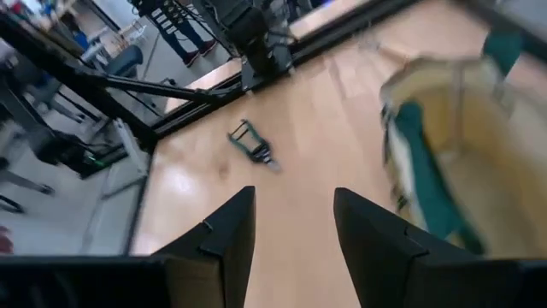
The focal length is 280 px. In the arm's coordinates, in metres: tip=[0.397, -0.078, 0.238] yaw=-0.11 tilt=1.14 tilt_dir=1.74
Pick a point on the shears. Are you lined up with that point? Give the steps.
Shears: pixel (249, 141)
Spot straight below the gripper: below the picture
Error right in the picture ≈ -0.203 m
Error up in the picture ≈ 0.314 m
Picture right, in the arm's axes = (cos(yaw), sin(yaw)) = (cos(-0.11), sin(-0.11)) = (0.994, -0.110)
Picture up, in the arm's axes = (-sin(yaw), cos(yaw)) = (0.110, 0.994)
Move = error right × picture right + error up × picture up = -0.203 × (0.994, -0.110) + 0.314 × (0.110, 0.994) = (-0.167, 0.334) m
Target = tip + move = (0.397, -0.078) + (-0.167, 0.334) = (0.230, 0.256) m
Distance to move = √((-0.167)² + 0.334²) = 0.373 m
Lined up (within 0.02 m)? 0.373 ≥ 0.02, so no
